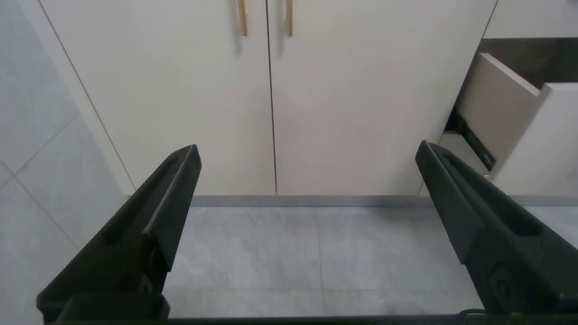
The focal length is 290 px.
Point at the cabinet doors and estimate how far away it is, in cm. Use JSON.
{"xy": [362, 90], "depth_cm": 62.6}
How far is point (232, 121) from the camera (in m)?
0.68
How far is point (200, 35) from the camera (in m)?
0.54
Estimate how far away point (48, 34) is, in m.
0.53
